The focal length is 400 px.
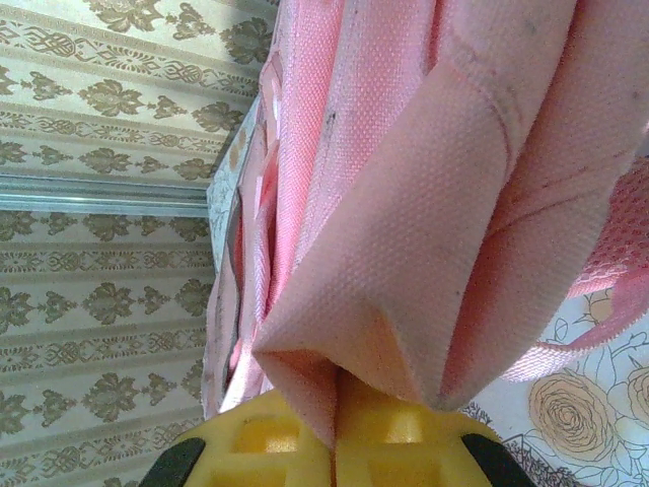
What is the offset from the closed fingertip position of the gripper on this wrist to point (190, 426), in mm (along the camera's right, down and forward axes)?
(-215, 249, 517)

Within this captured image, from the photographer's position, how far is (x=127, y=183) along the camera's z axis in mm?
673

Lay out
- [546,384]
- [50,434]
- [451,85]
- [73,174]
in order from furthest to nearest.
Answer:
1. [73,174]
2. [50,434]
3. [546,384]
4. [451,85]

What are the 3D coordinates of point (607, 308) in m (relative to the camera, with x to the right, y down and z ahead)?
(0.120, 0.028, 0.168)

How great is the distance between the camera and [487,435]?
0.208 ft

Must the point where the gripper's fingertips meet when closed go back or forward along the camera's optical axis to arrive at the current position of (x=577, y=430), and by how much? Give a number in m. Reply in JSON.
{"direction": "forward", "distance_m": 0.085}

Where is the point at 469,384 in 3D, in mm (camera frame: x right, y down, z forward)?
(26, 26, 73)

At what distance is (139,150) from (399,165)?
63.3 cm

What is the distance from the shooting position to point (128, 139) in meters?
0.58

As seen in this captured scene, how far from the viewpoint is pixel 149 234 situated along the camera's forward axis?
69.6 cm

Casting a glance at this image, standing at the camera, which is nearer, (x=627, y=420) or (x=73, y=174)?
(x=627, y=420)

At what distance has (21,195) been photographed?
0.60 m

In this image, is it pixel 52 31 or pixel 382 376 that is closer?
pixel 382 376

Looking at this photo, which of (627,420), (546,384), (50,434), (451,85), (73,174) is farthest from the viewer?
(73,174)

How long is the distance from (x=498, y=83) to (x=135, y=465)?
2.210 ft

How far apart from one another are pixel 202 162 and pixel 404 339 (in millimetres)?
660

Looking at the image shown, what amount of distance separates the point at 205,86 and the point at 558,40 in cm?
51.8

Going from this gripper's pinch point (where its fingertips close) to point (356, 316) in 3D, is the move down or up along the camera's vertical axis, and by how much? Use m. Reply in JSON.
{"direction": "up", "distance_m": 0.024}

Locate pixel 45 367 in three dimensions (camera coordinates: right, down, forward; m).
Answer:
(-0.398, 0.176, 0.552)

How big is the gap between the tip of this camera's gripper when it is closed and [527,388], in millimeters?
150

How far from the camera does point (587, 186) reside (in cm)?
7.1

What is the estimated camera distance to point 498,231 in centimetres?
7.5

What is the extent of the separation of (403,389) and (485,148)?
0.04m

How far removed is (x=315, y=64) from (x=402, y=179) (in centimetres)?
4.9

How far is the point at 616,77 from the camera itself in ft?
0.23

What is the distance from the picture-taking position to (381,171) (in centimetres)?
6.5

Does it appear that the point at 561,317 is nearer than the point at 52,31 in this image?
Yes
